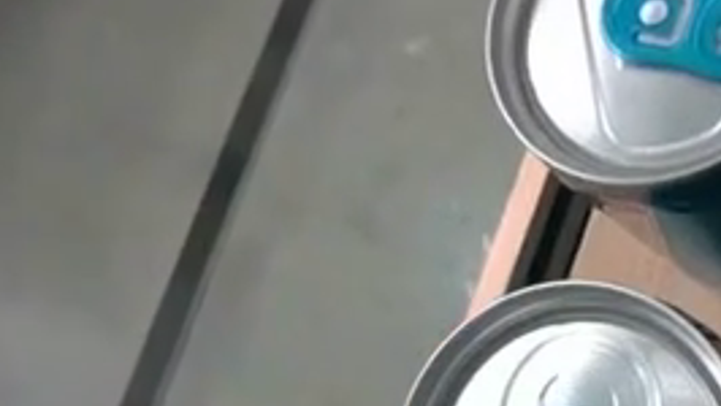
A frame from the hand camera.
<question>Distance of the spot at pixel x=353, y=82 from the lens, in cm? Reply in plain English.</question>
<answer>The estimated depth of the spot at pixel x=353, y=82 from the camera is 154.7 cm.</answer>
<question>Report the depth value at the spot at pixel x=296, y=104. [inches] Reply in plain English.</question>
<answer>The camera sees the spot at pixel x=296, y=104 at a depth of 63.4 in.</answer>
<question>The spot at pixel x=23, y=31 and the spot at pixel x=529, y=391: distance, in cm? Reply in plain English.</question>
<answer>The Euclidean distance from the spot at pixel x=23, y=31 to the spot at pixel x=529, y=391 measures 217.7 cm.</answer>
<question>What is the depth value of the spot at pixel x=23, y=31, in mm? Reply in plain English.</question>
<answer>From the lens, the spot at pixel x=23, y=31 is about 2134 mm away.</answer>
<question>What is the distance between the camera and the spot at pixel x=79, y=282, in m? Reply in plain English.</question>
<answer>The spot at pixel x=79, y=282 appears at a camera distance of 1.812 m.</answer>
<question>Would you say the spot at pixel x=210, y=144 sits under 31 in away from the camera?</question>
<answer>No.</answer>
